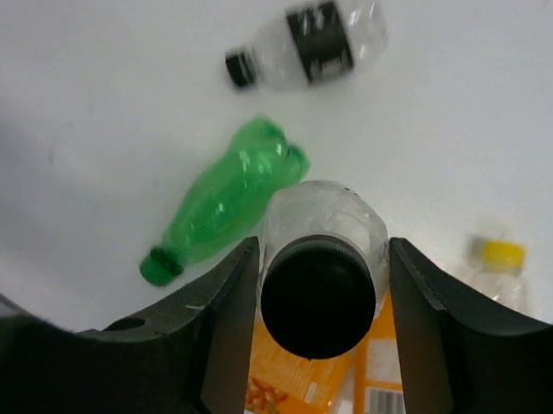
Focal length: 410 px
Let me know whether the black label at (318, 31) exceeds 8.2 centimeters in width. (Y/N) N
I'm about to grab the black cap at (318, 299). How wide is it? Best guess: 2.9 centimeters.
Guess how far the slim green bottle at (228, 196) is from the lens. Roughly 28.9 centimeters.
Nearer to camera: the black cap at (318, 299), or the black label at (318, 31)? the black cap
